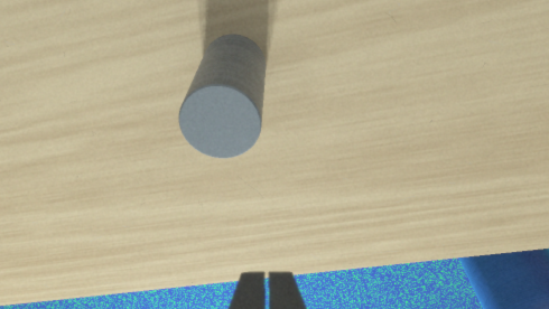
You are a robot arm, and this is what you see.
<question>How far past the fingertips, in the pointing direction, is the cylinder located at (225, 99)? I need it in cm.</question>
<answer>Estimated 10.2 cm.</answer>
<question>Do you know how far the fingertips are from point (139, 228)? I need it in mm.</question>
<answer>It's 263 mm.</answer>
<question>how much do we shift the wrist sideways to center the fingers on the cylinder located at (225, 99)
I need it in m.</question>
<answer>0.018 m to the left, roughly.</answer>
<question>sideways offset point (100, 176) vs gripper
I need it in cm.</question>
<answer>Roughly 12.9 cm to the left.</answer>
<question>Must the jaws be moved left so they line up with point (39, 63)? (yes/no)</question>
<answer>yes</answer>
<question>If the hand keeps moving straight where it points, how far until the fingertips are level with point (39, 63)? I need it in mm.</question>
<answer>187 mm from the fingertips.</answer>
